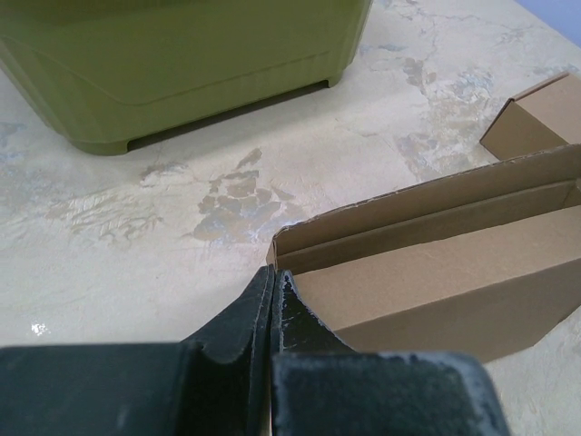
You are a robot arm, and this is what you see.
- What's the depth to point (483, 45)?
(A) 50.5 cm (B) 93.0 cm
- (A) 50.5 cm
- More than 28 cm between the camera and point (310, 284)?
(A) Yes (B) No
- (B) No
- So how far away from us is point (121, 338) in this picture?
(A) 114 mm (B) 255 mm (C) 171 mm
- (B) 255 mm
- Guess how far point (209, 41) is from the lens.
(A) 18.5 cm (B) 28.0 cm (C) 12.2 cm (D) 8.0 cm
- (B) 28.0 cm
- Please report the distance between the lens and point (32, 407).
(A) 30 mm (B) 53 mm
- (A) 30 mm
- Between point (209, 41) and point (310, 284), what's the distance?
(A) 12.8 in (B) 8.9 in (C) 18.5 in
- (B) 8.9 in
